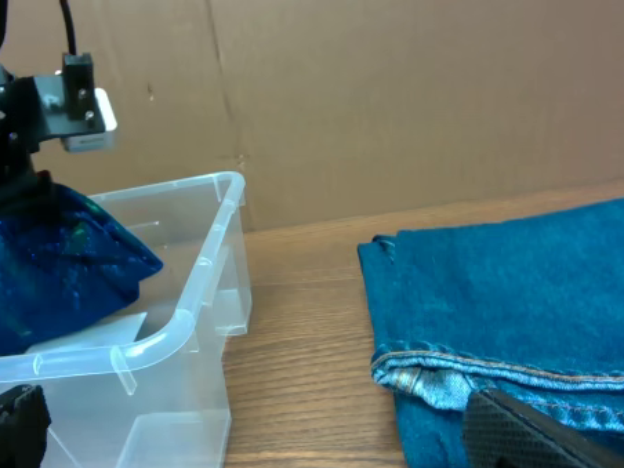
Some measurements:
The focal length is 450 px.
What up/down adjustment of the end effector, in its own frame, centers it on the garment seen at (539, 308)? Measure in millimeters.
down 97 mm

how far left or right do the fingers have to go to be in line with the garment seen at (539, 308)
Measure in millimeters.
right 198 mm

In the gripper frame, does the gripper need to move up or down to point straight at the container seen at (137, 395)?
down

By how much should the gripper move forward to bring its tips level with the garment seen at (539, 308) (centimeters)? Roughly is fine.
19 cm

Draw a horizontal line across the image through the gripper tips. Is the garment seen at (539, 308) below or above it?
above

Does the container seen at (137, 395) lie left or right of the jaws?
left

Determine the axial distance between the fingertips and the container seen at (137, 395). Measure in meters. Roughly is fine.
0.10 m

